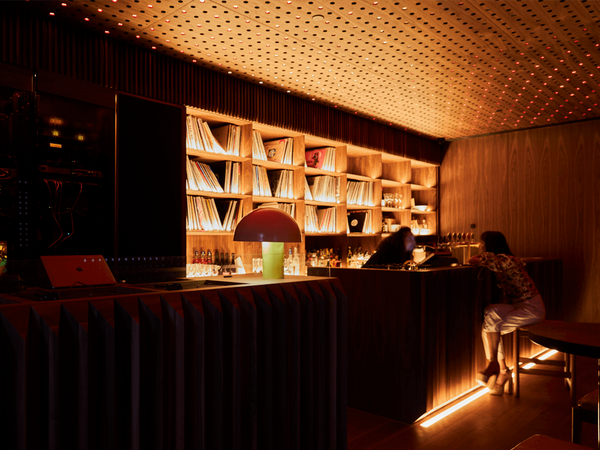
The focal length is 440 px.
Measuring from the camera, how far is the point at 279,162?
4.44 meters

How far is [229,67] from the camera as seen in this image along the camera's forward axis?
3659 millimetres

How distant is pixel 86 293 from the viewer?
164 centimetres

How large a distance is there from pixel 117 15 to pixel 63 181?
111 centimetres

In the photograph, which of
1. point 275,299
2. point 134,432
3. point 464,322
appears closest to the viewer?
point 134,432

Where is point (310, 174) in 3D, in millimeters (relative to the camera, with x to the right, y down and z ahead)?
(120, -582, 5134)

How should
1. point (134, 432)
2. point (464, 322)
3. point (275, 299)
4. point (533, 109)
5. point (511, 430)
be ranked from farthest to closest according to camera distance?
point (533, 109) → point (464, 322) → point (511, 430) → point (275, 299) → point (134, 432)

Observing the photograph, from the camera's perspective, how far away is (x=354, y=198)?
5454mm

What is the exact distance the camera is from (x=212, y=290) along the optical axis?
1.72m

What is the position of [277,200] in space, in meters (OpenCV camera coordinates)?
(-0.23, -0.24, 4.44)

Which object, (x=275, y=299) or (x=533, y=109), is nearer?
(x=275, y=299)

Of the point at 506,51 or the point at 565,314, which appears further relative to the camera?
the point at 565,314

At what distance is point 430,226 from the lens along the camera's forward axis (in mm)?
6675

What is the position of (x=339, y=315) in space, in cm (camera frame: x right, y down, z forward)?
(20, 45, 225)

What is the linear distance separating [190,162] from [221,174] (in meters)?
0.42

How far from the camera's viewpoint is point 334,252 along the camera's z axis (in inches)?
208

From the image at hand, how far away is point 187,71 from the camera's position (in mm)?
3568

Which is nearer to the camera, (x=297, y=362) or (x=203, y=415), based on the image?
(x=203, y=415)

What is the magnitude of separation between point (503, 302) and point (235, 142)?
107 inches

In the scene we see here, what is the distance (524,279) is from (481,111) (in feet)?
7.50

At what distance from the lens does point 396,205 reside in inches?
239

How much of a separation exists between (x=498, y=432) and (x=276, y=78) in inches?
125

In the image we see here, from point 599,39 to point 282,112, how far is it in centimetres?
255
